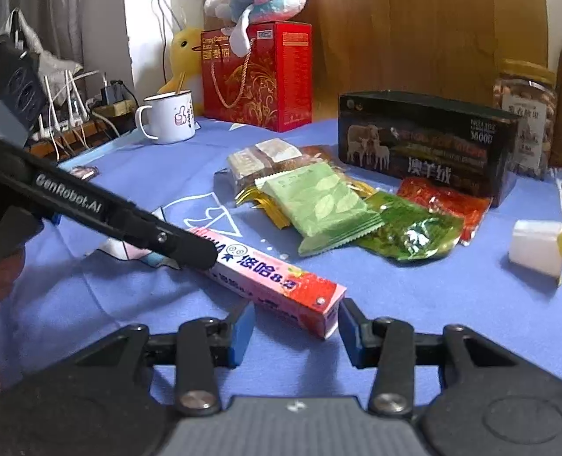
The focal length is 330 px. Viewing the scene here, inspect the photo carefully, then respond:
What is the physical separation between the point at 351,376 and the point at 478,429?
106mm

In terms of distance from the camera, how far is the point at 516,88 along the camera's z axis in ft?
1.014

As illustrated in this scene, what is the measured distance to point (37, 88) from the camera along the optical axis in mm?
164

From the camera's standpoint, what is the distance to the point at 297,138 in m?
0.462

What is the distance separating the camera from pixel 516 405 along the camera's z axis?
43mm

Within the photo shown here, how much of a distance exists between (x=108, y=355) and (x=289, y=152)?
0.271m

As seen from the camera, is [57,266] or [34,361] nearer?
[34,361]

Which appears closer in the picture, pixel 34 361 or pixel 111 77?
pixel 34 361

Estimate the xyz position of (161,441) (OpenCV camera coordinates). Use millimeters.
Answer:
(-21, 37, 45)

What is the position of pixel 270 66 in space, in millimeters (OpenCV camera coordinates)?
(-19, -272, 500)

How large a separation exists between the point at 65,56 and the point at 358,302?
1347 mm

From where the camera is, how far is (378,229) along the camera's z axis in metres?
0.230

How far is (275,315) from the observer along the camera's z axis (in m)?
0.169

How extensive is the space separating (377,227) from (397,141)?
0.449 ft

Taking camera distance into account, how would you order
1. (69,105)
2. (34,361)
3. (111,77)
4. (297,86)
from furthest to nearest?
(111,77), (69,105), (297,86), (34,361)

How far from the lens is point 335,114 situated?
60.2 centimetres

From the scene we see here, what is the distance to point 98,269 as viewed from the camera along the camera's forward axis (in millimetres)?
231

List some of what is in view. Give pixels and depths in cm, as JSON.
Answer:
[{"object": "red gift bag", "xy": [259, 75], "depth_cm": 52.0}, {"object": "mug", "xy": [169, 116], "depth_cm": 51.4}, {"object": "nut jar", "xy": [530, 117], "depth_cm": 30.6}, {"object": "candy box", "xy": [276, 281], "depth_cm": 16.5}, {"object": "dark box", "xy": [425, 145], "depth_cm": 29.5}]
